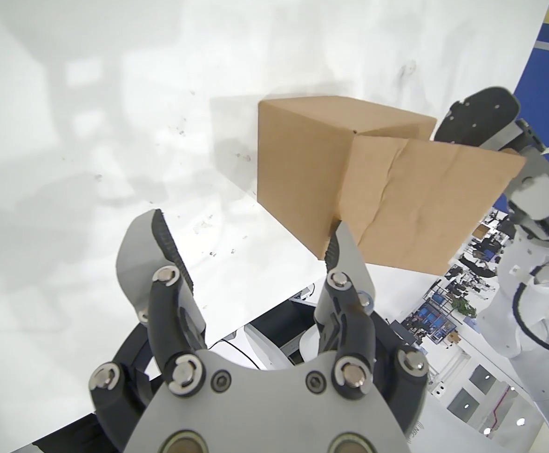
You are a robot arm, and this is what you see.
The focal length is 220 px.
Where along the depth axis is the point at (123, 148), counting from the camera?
About 11.6 centimeters from the camera.

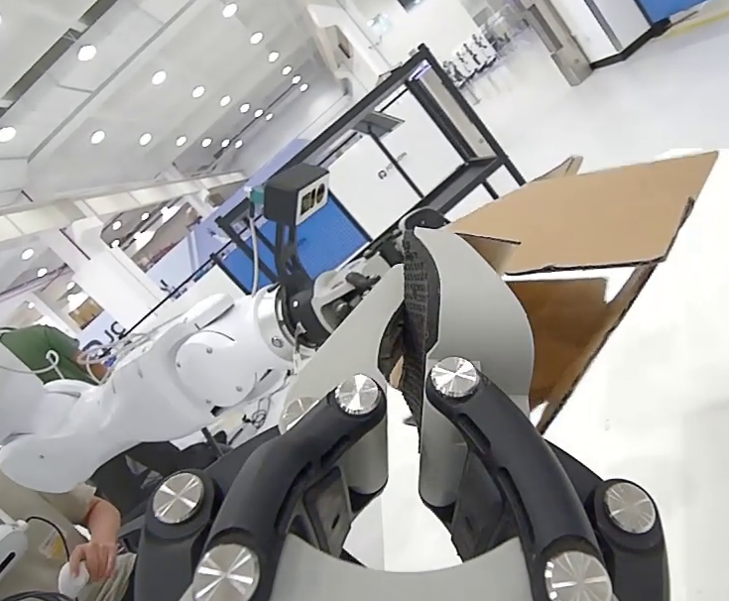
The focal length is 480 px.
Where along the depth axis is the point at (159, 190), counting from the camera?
About 623.8 centimeters from the camera.

